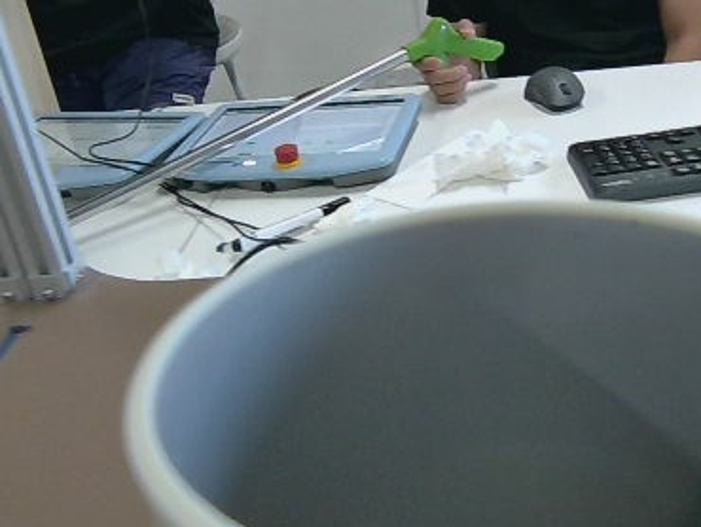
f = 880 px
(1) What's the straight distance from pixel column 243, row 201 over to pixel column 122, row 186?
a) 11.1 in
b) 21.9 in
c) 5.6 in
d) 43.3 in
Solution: c) 5.6 in
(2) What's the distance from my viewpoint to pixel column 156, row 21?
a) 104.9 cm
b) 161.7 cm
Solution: b) 161.7 cm
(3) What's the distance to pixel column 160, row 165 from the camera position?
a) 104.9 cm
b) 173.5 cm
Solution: a) 104.9 cm
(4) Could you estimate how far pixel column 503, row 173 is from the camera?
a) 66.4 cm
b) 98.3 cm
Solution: b) 98.3 cm
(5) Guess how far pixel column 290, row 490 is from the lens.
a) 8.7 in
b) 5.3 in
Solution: b) 5.3 in
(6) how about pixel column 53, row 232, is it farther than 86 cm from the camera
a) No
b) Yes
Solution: a) No
